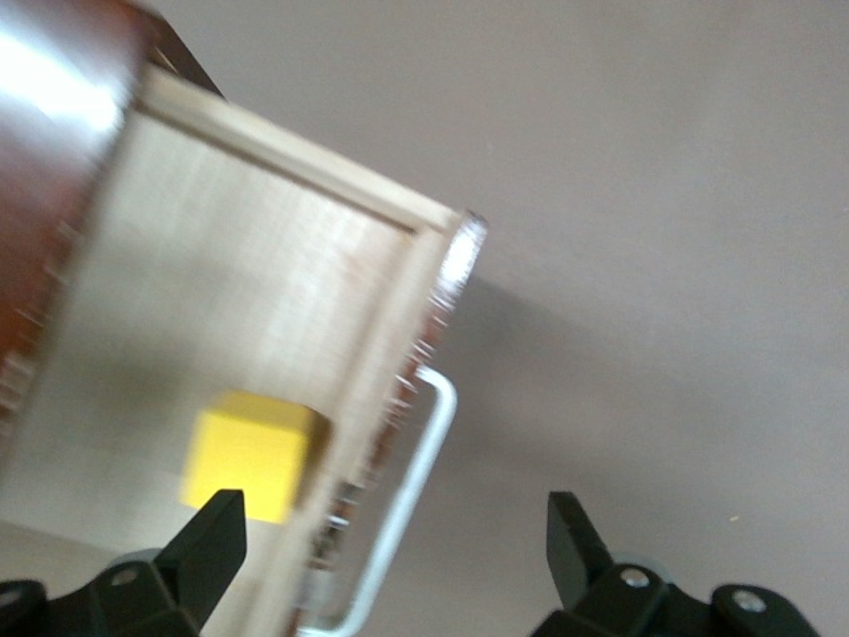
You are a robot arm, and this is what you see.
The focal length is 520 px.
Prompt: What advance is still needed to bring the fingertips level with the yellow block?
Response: About 70 mm.

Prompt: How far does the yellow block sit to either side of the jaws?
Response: Roughly 69 mm left for the yellow block.

